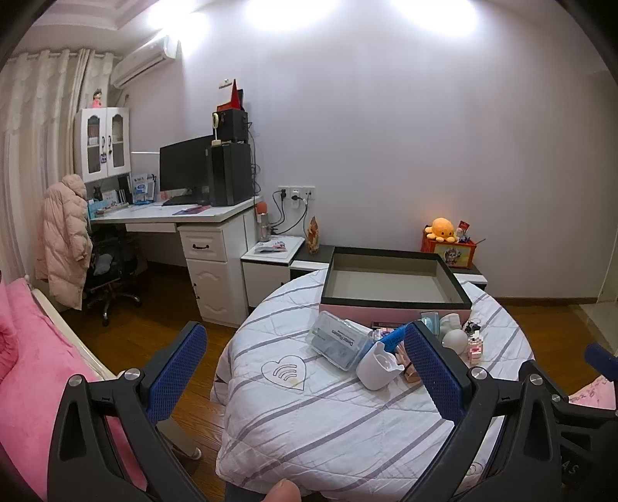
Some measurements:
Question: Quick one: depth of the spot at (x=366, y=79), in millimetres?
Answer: 1145 mm

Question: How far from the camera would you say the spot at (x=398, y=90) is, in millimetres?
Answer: 1127 mm

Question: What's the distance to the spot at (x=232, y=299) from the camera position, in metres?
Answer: 1.332 m

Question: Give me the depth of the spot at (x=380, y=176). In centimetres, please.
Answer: 137.4 cm

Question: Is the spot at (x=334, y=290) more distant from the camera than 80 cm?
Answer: No

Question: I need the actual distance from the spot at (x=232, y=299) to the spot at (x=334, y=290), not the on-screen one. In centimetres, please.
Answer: 96.9 cm

